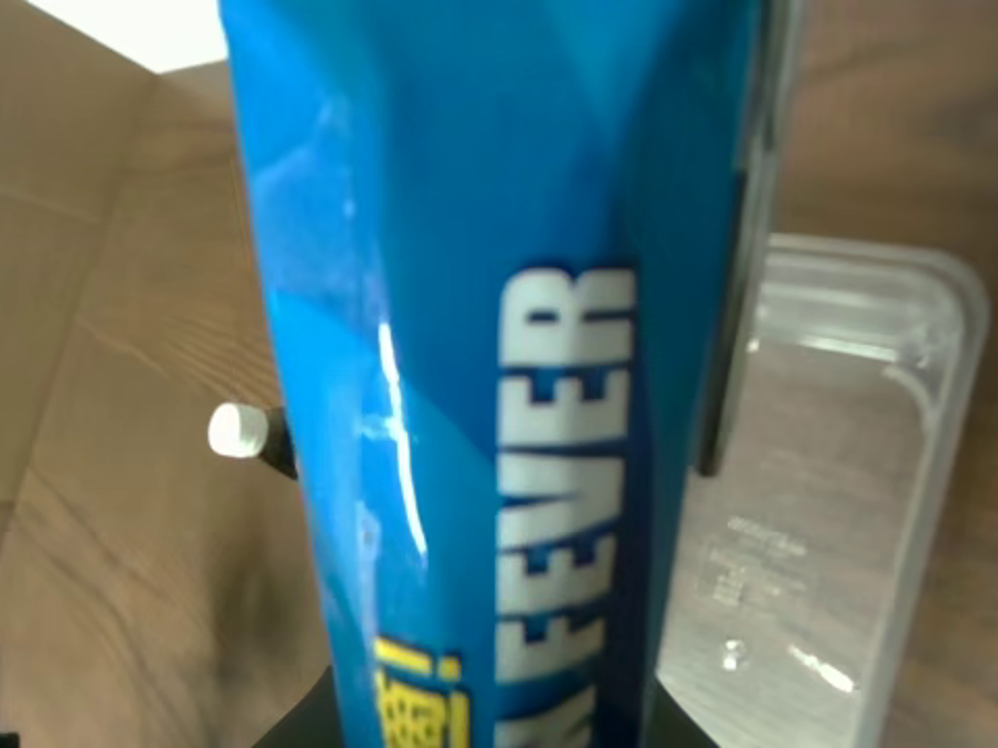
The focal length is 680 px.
> If you guide a person facing the camera toward the white cap at column 238, row 424 by clock directions, with 12 straight ahead, is it closer to 9 o'clock or 3 o'clock?
(a) 3 o'clock
(b) 9 o'clock
(a) 3 o'clock
> If the photo were flipped vertically, which side would the container at column 811, row 520 be on, left or right?
(a) left
(b) right
(b) right
> Turning the image 90 degrees clockwise, in which half would the white cap at column 238, row 424 land, top or bottom?
(a) top
(b) bottom
(a) top
